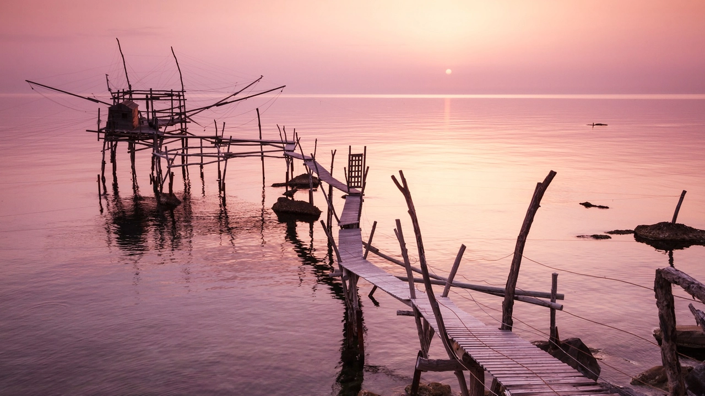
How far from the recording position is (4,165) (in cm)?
6191

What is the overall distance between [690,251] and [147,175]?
156ft

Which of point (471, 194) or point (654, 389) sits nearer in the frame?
point (654, 389)

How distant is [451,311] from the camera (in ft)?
46.0

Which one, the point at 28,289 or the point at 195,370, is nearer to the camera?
the point at 195,370

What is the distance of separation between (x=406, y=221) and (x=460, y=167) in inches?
1163

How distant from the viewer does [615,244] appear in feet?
94.9

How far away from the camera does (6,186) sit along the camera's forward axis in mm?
47469

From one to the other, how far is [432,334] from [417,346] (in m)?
3.01

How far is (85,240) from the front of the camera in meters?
29.5

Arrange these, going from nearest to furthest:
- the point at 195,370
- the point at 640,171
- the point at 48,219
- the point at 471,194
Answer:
the point at 195,370
the point at 48,219
the point at 471,194
the point at 640,171

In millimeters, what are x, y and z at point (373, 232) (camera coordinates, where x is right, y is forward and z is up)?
(768, 20062, -1271)

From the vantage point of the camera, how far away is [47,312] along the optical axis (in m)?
20.0

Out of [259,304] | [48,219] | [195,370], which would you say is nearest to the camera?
[195,370]

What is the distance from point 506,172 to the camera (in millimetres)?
58031

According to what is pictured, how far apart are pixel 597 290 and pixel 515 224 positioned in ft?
40.6

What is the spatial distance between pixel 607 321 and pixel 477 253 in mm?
9072

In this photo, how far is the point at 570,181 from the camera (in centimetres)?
5128

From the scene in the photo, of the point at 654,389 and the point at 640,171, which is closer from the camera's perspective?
the point at 654,389

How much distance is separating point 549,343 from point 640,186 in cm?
3777

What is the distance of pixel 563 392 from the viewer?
32.7 feet

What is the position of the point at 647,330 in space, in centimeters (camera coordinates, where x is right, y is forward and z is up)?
(1015, 1856, -455)

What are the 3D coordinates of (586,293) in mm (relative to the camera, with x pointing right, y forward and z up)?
(9479, 21859, -3885)
